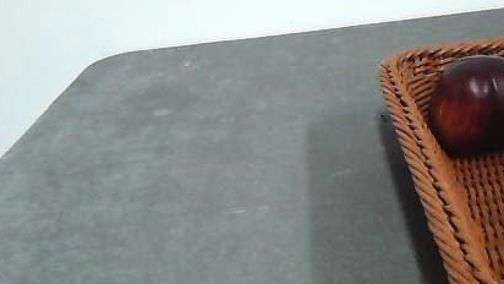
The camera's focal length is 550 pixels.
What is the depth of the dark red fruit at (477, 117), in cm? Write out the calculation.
True size ≈ 6.4 cm
Edges: (472, 56), (481, 153)
Size in the image = √((481 - 472)² + (153 - 56)²) = 97 px
Distance = focal length · true size / size in the image = 550 · 6.4 / 97 = 36.3 cm
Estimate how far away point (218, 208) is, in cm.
38.5
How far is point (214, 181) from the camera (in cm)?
41.6
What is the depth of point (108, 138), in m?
0.506
